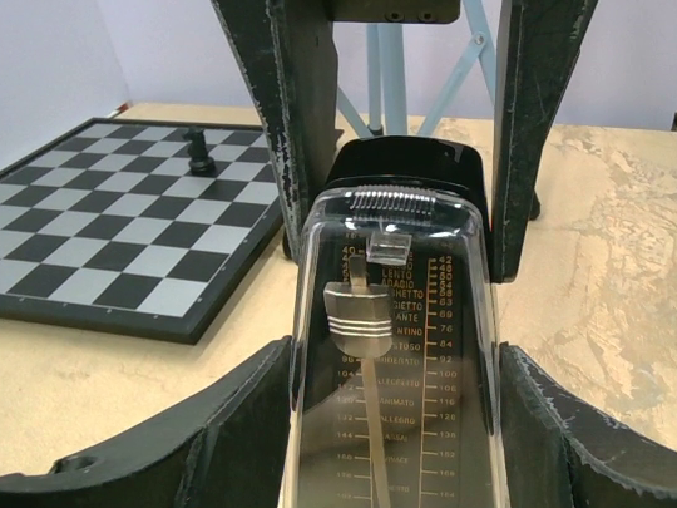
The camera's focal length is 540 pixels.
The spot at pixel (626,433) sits 8 centimetres from the camera.
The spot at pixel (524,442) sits 10 centimetres from the camera.
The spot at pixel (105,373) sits 37 centimetres from the camera.
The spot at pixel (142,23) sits 76 centimetres from the camera.
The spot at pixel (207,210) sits 49 centimetres from the camera.
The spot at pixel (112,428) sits 33 centimetres from the camera.
